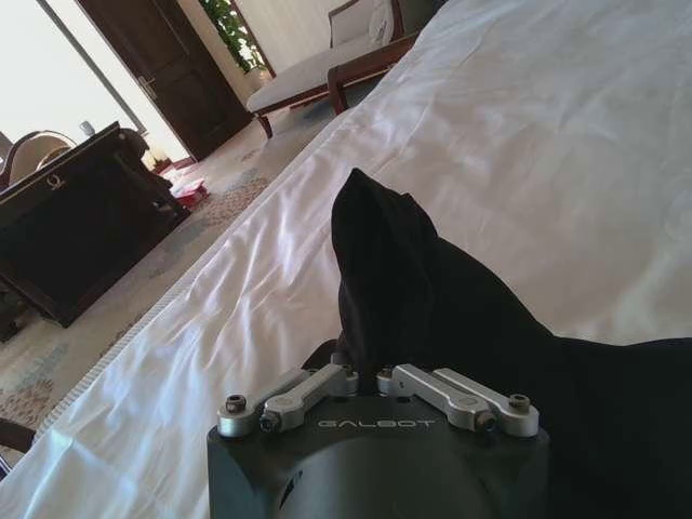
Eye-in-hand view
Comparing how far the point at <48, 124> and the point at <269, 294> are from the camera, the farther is the point at <48, 124>.
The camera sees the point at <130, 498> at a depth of 35 centimeters.
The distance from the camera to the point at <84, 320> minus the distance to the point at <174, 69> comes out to -175 centimeters.
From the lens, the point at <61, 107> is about 442 centimeters away.
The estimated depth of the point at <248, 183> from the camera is 322 centimeters.
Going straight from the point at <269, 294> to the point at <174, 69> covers 476 centimeters.
